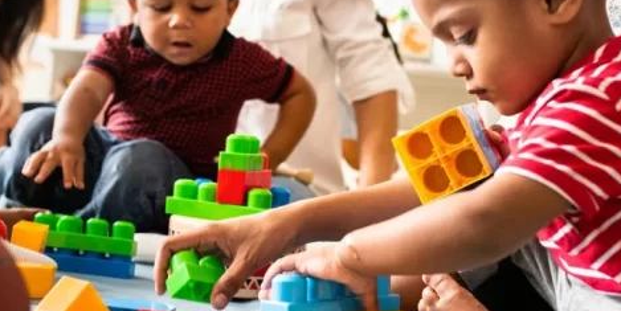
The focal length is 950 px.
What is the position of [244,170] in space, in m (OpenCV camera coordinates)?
(-0.10, 0.02, 1.39)

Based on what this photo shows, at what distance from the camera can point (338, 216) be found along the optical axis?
1108 mm

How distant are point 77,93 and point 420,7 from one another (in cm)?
98

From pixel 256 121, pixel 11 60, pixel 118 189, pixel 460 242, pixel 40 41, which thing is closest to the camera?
pixel 460 242

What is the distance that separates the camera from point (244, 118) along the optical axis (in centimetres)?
223

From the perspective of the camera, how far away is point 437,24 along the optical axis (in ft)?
3.06

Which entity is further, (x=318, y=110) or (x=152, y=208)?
(x=318, y=110)

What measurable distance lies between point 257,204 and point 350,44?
3.35 feet

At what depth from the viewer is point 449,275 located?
3.55ft

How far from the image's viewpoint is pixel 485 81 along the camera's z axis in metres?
0.91

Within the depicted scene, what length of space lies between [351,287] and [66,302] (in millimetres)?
290

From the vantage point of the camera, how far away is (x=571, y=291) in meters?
0.92

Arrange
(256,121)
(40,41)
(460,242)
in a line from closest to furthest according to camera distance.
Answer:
(460,242), (256,121), (40,41)

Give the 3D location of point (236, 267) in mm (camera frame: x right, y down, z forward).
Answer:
(-79, 120, 1008)

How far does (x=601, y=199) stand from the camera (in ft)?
2.63

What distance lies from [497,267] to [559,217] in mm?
259

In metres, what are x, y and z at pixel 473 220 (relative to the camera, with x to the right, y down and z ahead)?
(0.14, 0.05, 0.79)

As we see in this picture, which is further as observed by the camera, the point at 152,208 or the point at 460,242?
the point at 152,208

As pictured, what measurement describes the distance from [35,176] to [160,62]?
0.38 metres

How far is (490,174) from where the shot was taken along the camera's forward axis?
960mm

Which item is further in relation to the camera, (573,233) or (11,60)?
(11,60)

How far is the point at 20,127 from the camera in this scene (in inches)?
71.0

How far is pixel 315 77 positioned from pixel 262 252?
1.32 meters
